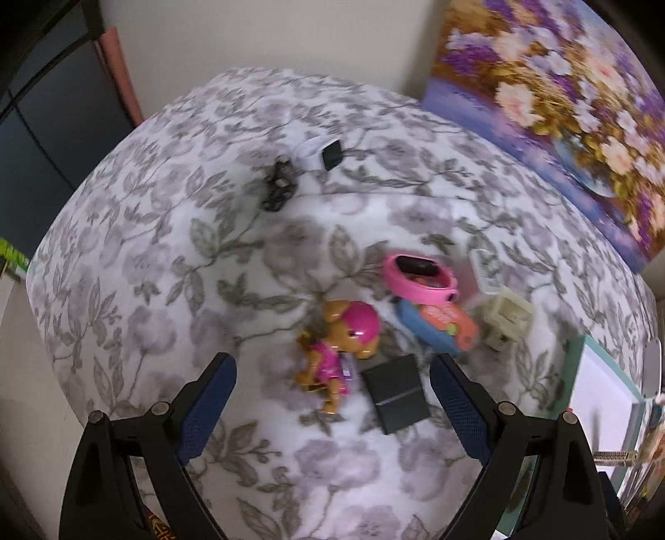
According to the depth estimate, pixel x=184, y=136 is 311 millimetres from the camera.
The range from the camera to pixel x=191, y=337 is 197 millimetres.
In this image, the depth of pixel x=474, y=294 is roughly 186 millimetres.
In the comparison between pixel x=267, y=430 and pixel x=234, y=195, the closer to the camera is pixel x=267, y=430.
